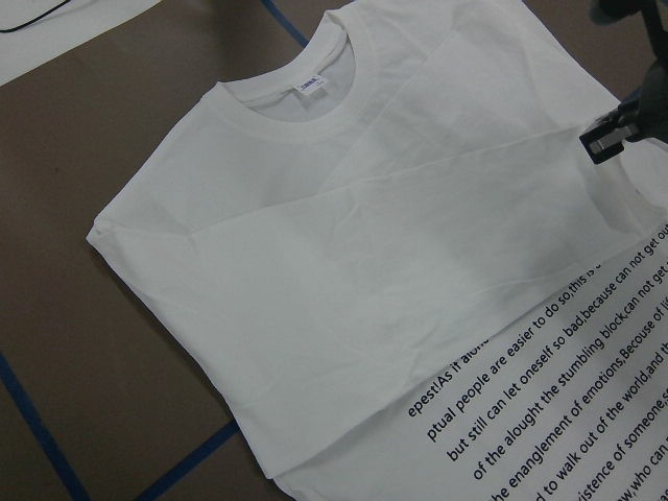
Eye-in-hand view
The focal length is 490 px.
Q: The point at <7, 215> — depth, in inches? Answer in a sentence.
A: Seen from the camera, the point at <7, 215> lies at a depth of 16.8 in.
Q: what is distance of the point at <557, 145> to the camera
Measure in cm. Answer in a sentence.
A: The point at <557, 145> appears at a camera distance of 49.0 cm.
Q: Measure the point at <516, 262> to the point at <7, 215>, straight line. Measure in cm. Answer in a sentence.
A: The Euclidean distance from the point at <516, 262> to the point at <7, 215> measures 45.5 cm.
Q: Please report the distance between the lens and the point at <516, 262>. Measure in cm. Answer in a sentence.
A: The distance from the camera to the point at <516, 262> is 44.1 cm.
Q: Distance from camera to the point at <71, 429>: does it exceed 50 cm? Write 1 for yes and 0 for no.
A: 0
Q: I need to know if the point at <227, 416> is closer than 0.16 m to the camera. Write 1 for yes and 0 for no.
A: 0
